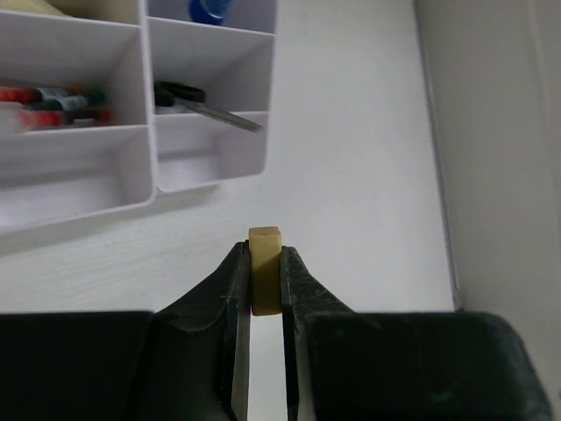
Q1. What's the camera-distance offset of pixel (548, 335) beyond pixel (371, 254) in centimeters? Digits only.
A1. 10.9

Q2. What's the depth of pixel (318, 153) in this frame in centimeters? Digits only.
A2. 42.5

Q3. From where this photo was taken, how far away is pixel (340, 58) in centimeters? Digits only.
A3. 45.5

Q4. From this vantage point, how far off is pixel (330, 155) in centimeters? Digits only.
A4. 43.8

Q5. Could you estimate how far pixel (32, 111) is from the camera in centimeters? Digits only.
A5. 18.0

